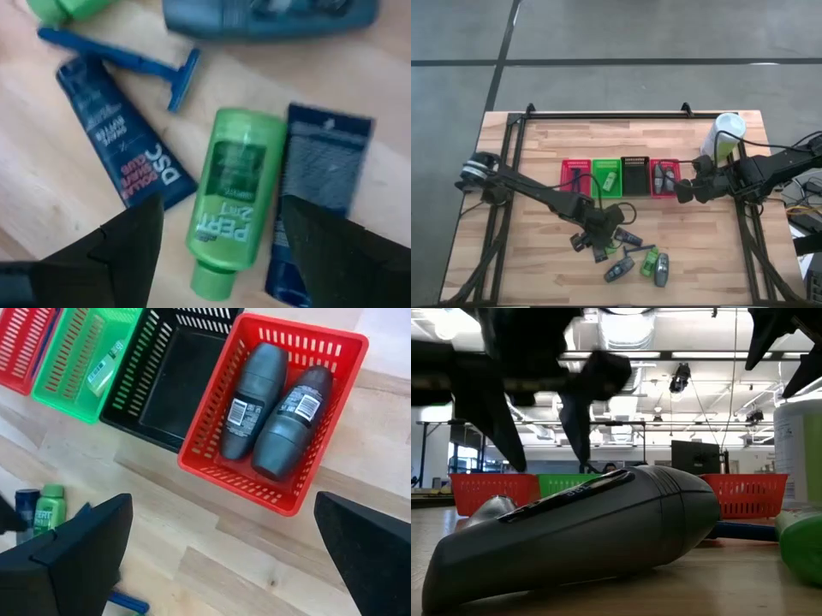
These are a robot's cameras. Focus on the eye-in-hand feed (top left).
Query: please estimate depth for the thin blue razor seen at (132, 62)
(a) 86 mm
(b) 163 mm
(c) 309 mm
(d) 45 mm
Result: (b) 163 mm
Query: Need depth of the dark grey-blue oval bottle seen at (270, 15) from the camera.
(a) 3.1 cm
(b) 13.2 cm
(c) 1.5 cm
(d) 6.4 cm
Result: (b) 13.2 cm
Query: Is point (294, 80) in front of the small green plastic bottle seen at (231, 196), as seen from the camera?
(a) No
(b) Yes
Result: (a) No
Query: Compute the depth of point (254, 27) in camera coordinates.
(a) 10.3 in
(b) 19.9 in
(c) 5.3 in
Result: (c) 5.3 in
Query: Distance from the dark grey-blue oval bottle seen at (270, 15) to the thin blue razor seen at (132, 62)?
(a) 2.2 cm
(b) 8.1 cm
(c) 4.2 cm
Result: (b) 8.1 cm
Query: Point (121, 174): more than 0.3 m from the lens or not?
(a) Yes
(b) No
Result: (b) No
